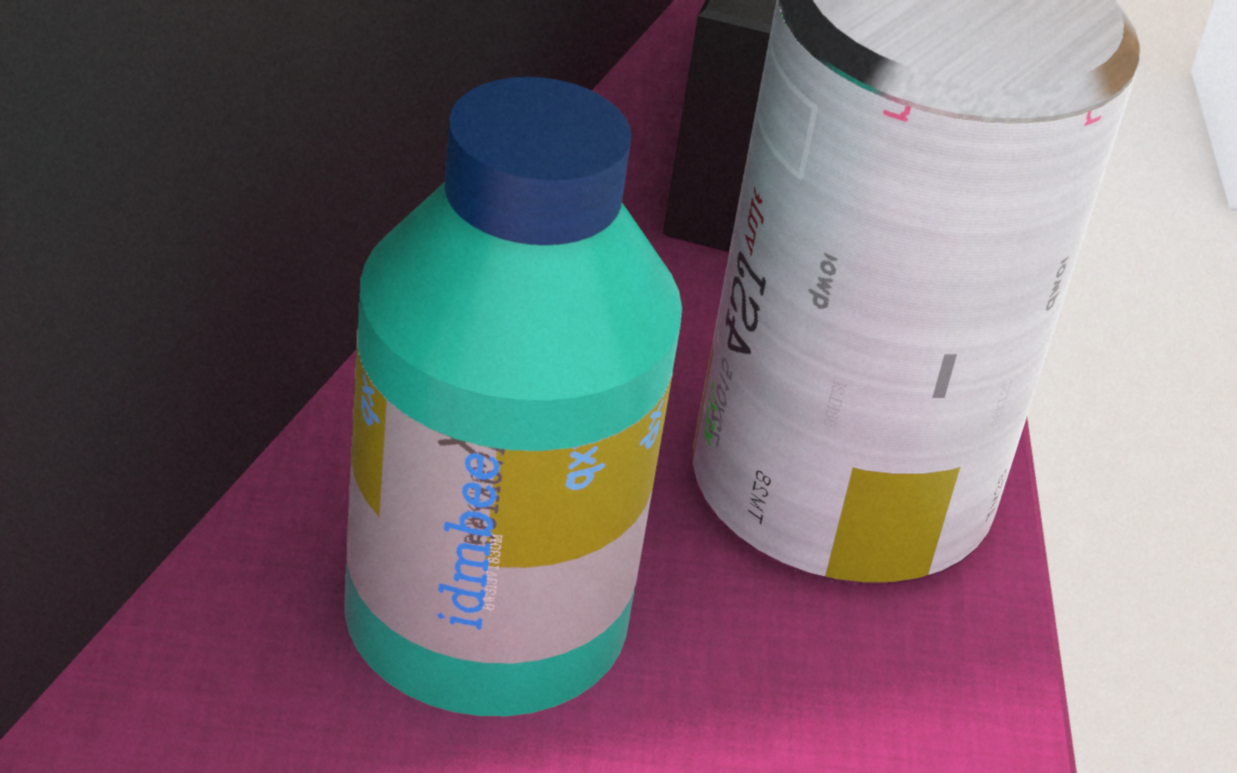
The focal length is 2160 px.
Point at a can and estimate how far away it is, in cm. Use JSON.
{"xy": [901, 271], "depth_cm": 38.9}
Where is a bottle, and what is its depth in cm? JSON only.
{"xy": [508, 411], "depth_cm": 35.8}
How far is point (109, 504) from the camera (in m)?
0.397
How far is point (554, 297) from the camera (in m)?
0.355
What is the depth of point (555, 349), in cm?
35.6
